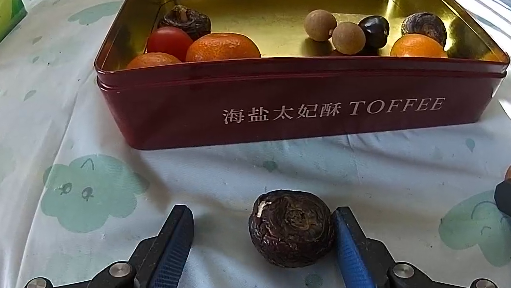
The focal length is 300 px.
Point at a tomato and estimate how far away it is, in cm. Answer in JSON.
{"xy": [174, 41], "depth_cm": 16.8}
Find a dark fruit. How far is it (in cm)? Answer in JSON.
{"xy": [289, 224], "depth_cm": 10.3}
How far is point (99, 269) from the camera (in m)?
0.108
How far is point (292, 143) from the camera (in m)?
0.153
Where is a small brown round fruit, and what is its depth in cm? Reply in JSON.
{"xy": [348, 38], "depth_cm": 19.0}
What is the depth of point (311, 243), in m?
0.100
